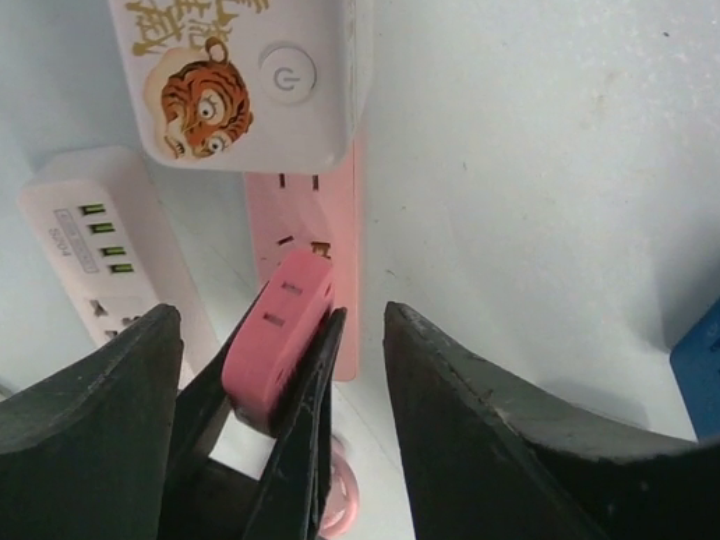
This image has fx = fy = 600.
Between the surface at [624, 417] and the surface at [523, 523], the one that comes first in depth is the surface at [523, 523].
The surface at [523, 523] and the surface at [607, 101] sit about 18.8 cm from each other.
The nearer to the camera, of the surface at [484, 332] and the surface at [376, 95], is the surface at [376, 95].
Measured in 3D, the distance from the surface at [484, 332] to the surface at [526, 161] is 9.1 cm.
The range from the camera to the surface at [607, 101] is 21.9 cm.
